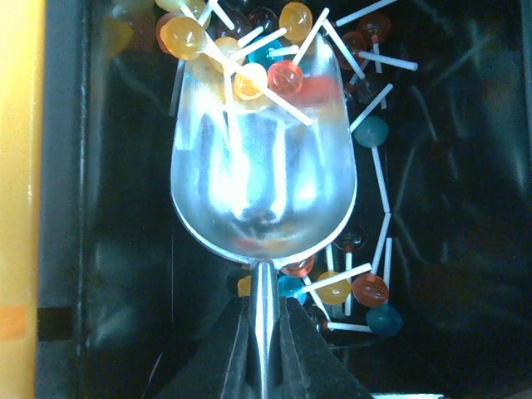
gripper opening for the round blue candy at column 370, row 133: 1.3 cm.
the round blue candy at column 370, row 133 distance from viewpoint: 14.3 cm.
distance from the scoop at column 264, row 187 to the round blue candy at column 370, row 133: 6.0 cm.
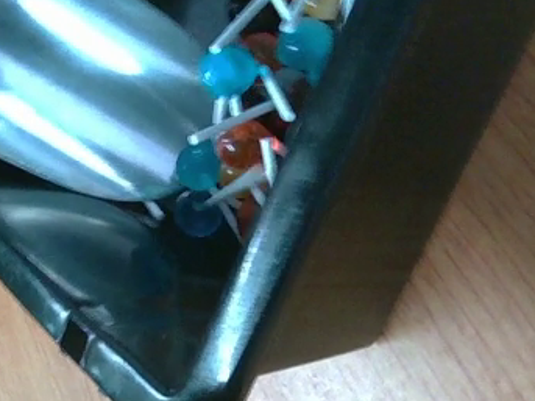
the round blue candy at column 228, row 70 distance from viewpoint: 16.6 cm.
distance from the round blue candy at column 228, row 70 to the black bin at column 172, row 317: 6.9 cm.
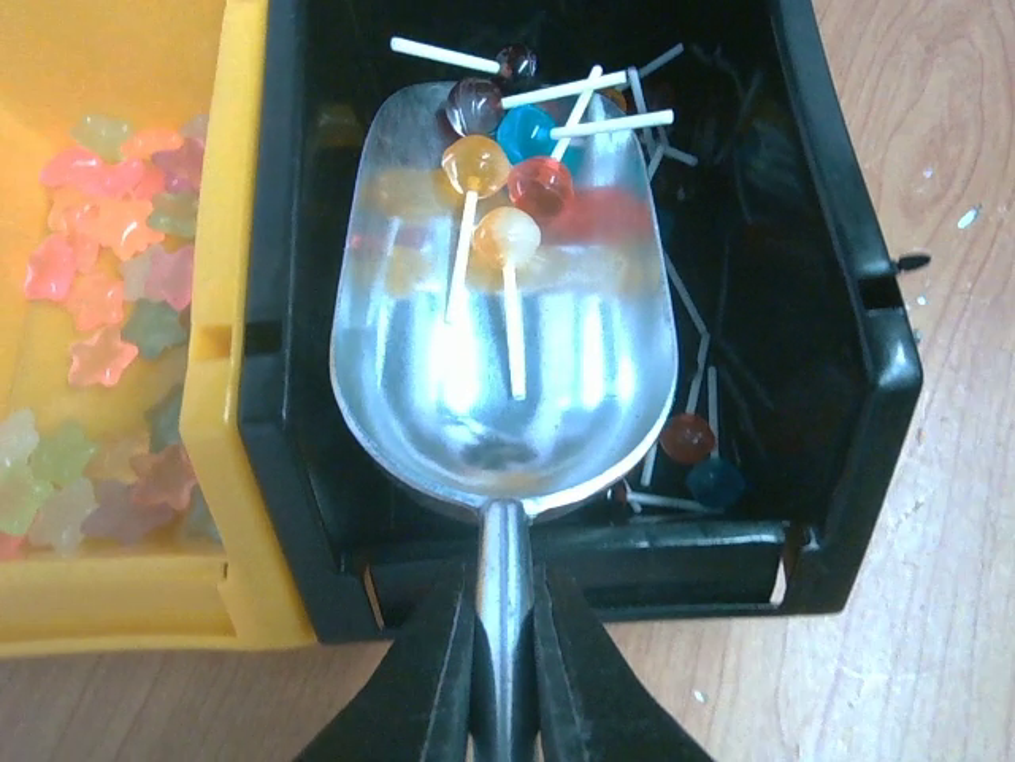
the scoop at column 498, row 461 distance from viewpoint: 10.1 cm.
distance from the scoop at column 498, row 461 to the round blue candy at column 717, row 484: 8.6 cm.
